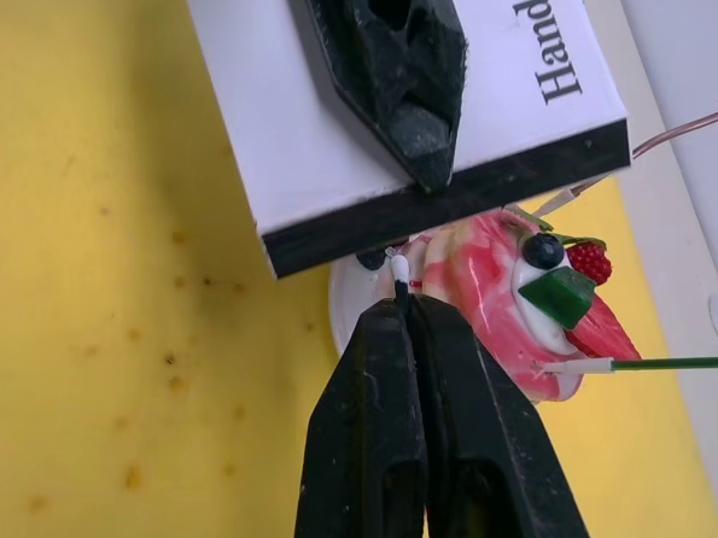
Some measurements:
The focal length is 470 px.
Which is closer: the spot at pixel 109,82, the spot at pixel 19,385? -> Between the spot at pixel 109,82 and the spot at pixel 19,385, the one more in the foreground is the spot at pixel 19,385.
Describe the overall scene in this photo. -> A dark gripper reaches over a yellow surface marked with brownish spots. Beneath a white box with a black edge is what looks like a dessert, topped with berries and a green piece. A thin green stick with a white end comes in from the right.
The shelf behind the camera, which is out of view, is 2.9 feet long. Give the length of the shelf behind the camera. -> 2.9 feet
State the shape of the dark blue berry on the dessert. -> The berry is round.
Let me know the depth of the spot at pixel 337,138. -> From the lens, the spot at pixel 337,138 is about 10.6 centimetres away.
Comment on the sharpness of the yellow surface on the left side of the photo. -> Slightly soft and blurry
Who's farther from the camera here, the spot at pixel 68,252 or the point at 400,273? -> Looking at the spot at pixel 68,252 and the point at 400,273, the one further back is the spot at pixel 68,252.
